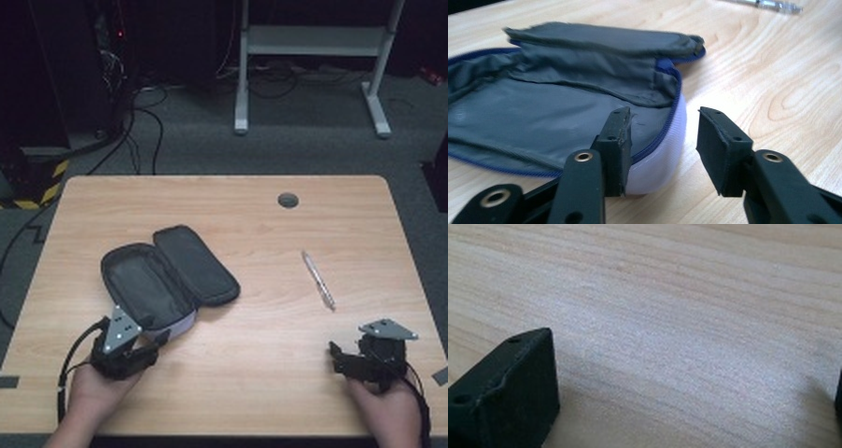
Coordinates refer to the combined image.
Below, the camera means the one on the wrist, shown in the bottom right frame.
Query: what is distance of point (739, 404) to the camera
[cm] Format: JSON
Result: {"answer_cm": 9.9}
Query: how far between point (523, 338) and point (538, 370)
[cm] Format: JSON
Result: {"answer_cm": 0.8}
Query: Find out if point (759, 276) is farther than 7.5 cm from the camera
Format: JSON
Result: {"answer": true}
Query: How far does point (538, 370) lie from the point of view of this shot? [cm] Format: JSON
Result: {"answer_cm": 8.2}
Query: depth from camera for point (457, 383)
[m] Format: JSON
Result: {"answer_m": 0.067}
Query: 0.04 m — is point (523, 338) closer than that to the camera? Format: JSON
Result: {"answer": false}
